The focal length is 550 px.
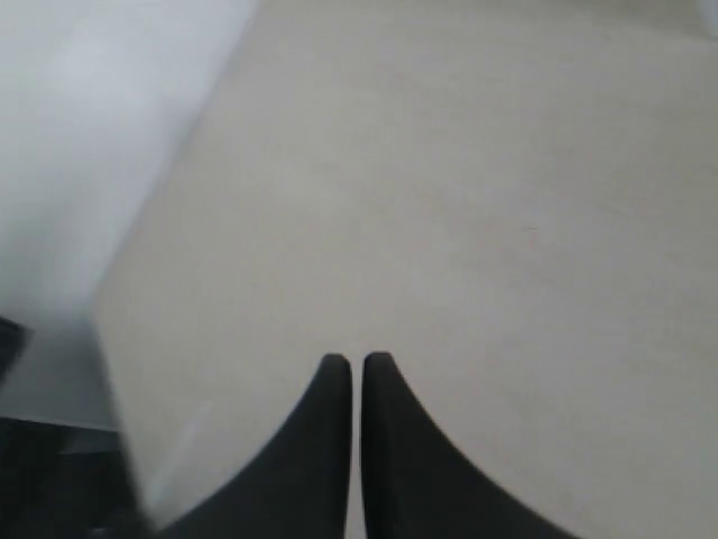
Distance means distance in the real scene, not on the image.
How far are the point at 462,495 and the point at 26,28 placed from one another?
0.72 meters

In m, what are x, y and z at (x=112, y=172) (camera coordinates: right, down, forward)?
(-0.323, -0.098, 0.735)

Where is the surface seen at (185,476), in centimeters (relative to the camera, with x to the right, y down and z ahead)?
(-14.1, 18.9, 45.7)

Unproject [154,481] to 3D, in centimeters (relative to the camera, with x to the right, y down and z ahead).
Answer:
(-17.9, 20.7, 49.1)

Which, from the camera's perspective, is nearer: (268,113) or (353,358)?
(353,358)

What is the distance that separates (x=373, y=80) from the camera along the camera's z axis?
19.02 inches

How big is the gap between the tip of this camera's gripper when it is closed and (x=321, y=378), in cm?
2.0

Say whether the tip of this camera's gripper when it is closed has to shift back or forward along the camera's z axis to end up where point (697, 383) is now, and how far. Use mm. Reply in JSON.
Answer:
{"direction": "forward", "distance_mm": 101}

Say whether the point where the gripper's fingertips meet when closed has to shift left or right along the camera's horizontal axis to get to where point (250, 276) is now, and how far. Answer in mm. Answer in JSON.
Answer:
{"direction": "left", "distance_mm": 97}

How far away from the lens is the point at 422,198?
14.94 inches

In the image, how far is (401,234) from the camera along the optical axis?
38.1 cm

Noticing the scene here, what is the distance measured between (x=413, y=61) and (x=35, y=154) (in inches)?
19.26

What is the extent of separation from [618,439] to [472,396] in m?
0.08

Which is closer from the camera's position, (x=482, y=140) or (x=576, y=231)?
(x=576, y=231)

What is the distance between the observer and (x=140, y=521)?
466 mm

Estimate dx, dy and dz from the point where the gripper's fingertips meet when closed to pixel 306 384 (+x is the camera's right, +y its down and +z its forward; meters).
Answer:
(-0.035, 0.066, 0.272)

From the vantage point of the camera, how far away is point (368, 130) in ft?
1.51

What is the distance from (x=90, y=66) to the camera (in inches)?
26.27

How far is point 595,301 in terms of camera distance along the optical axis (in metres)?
0.26

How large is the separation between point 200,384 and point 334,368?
0.42 meters

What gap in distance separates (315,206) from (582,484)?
0.30 metres

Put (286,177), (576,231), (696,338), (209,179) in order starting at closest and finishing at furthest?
(696,338) → (576,231) → (286,177) → (209,179)

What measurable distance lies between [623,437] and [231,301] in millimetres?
364

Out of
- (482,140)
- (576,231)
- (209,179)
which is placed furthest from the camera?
(209,179)

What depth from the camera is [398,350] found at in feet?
1.12

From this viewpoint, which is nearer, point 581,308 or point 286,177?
point 581,308

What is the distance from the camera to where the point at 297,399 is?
0.39 meters
